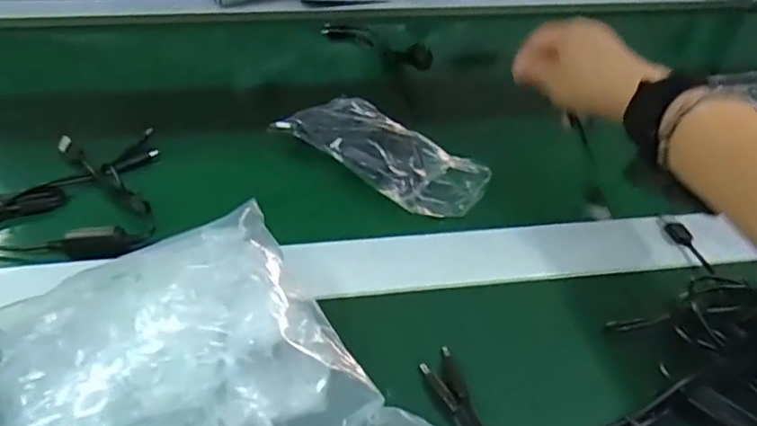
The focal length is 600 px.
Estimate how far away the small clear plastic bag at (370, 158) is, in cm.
50.4
